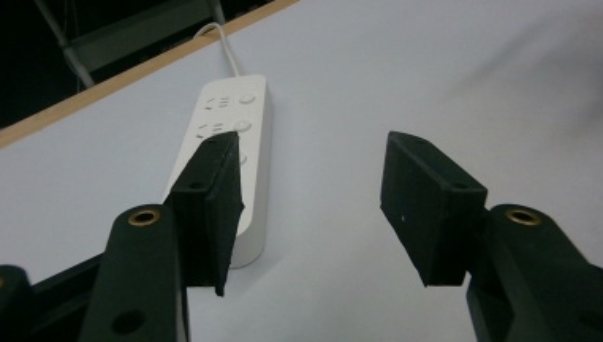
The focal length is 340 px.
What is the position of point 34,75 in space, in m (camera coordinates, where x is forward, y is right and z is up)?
(1.495, -1.207, 0.432)

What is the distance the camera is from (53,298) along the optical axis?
0.067 meters

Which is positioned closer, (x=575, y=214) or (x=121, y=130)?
(x=575, y=214)

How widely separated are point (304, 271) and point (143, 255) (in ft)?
0.546

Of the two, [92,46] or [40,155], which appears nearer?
[40,155]

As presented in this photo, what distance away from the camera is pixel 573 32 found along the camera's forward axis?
392 millimetres

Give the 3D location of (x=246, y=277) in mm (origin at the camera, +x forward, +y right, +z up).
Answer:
(222, -36, -70)

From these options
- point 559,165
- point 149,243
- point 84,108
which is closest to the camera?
point 149,243

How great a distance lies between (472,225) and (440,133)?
23.7 centimetres

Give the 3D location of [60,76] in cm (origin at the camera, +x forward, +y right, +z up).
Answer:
(157.4, -113.8, 44.6)

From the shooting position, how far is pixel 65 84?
1.598 m

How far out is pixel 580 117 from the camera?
0.952 ft

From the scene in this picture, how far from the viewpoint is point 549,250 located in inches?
2.58

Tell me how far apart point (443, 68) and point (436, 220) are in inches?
13.44

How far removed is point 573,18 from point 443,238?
48.3 centimetres

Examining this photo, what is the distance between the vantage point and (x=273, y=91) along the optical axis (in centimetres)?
39.0

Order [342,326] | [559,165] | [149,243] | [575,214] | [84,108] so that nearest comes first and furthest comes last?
1. [149,243]
2. [342,326]
3. [575,214]
4. [559,165]
5. [84,108]

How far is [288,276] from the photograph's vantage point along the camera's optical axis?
0.718 ft

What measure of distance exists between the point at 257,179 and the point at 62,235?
0.557 feet

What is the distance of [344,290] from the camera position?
0.207m

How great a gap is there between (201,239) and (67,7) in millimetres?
1952

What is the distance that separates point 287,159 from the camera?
301mm

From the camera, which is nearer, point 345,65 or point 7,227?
point 7,227
